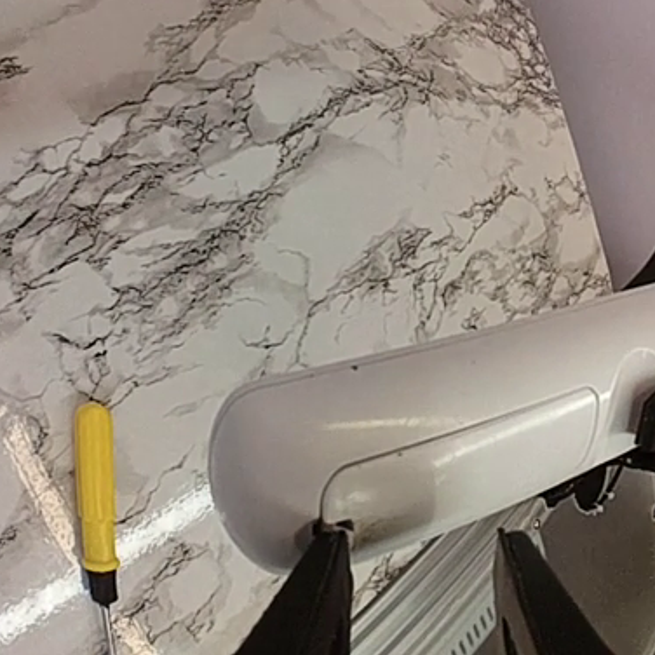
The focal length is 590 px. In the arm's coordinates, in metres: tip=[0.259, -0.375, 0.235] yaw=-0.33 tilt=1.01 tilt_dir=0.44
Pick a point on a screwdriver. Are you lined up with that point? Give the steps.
Screwdriver: at (94, 418)
Where the gripper would land if lowered vertically: (389, 549)
Gap right in the image: about 0.009 m (measured in the arm's xy plane; from this camera angle, the point appears left of the landing spot)
Gap up in the image: about 0.011 m
Image right, in the arm's axes = (cos(yaw), sin(yaw)) = (cos(-0.33), sin(-0.33)) = (0.946, -0.324)
Image up, in the arm's axes = (-sin(yaw), cos(yaw)) = (0.324, 0.946)
Move = gap right * image right + gap up * image up = 0.009 * (0.946, -0.324) + 0.011 * (0.324, 0.946) = (0.012, 0.007) m
New position = tip + move = (0.259, -0.375) + (0.012, 0.007) = (0.271, -0.368) m
Distance to move = sqrt(0.012^2 + 0.007^2) = 0.014 m
Lined up (within 0.02 m)? 0.014 < 0.02, so yes
